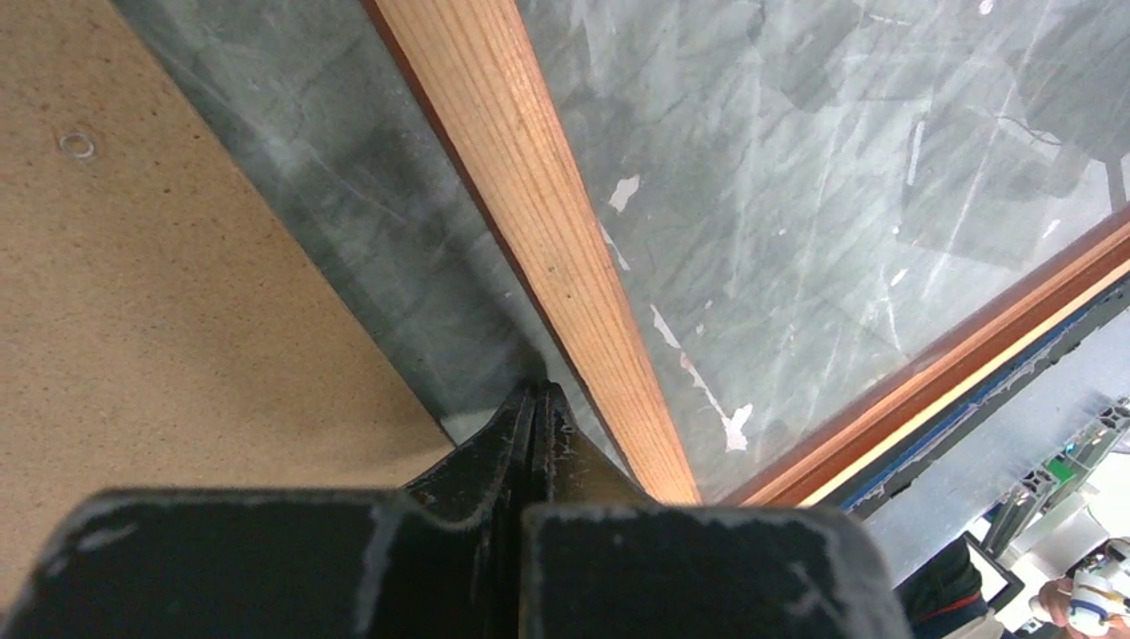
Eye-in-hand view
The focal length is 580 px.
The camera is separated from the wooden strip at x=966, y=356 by 11.3 inches.
